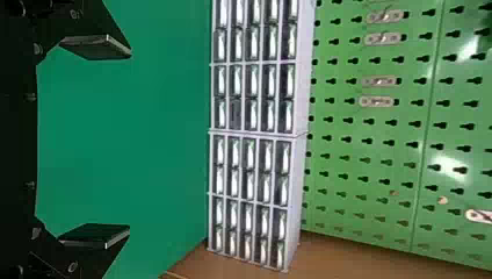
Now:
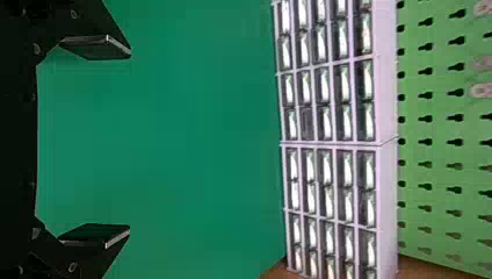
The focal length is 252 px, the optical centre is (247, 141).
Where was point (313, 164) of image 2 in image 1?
[239, 151]
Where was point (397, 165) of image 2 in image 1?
[305, 156]
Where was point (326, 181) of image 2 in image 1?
[249, 167]
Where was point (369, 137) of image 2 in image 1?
[287, 130]
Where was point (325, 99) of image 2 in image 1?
[253, 93]
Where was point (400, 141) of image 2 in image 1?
[309, 136]
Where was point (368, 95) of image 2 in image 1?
[289, 94]
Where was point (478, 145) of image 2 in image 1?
[360, 142]
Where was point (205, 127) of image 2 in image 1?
[139, 106]
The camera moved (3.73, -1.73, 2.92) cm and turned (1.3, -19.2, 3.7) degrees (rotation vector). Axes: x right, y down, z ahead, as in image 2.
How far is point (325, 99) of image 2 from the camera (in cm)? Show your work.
Same point in image 1: (253, 93)
Lens distortion: small
With the camera's turn undone = (253, 93) rotated by (-1.3, 19.2, -3.7) degrees = (338, 93)
Shift in x = 338 - 325 = 13 px
Pixels from centre = 338 - 247 = 91 px
Depth = (focal length * move right - pixels from centre * move ahead) / shift = (252 * 3.73 - 91 * 2.92) / 13 = (939.96 - 265.72) / 13 = 674.24 / 13 = 51.9 cm
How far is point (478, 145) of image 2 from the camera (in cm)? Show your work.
Same point in image 1: (360, 142)
Lens distortion: small
With the camera's turn undone = (360, 142) rotated by (-1.3, 19.2, -3.7) degrees = (485, 136)
Shift in y = 136 - 145 = -9 px, too small to triangulate
Depth: about 47.9 cm
